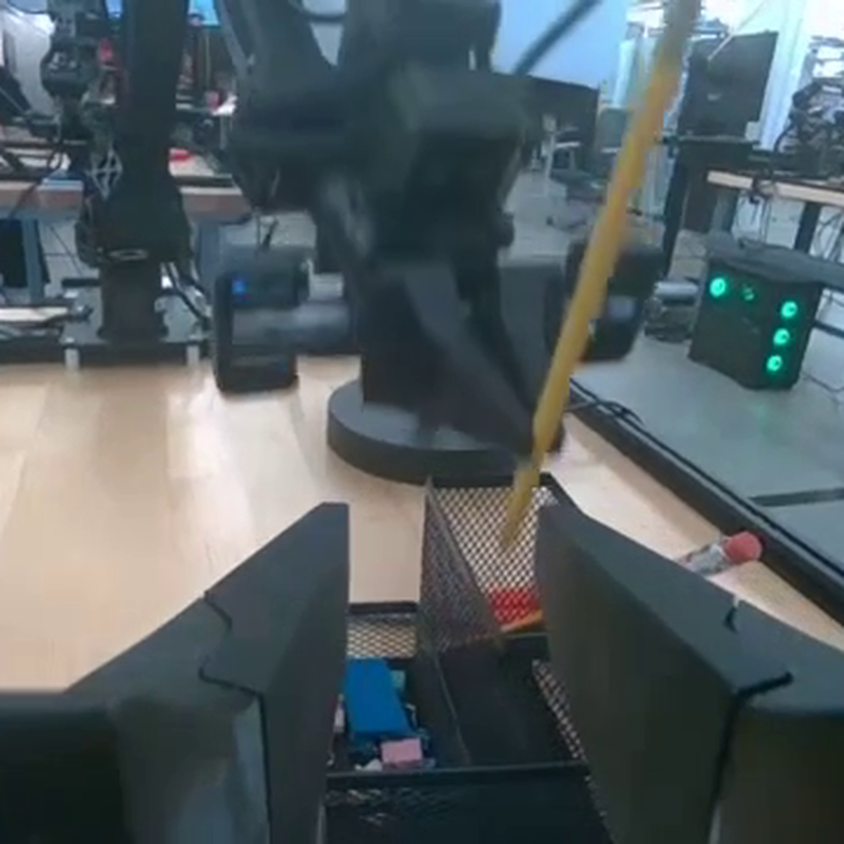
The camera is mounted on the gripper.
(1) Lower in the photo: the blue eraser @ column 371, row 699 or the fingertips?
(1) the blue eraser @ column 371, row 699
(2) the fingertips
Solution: (1) the blue eraser @ column 371, row 699
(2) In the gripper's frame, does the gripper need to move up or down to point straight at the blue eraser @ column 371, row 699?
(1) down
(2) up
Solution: (1) down
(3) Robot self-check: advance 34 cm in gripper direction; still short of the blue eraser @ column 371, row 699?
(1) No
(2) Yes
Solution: (1) No
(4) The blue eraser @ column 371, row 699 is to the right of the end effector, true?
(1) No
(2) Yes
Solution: (1) No
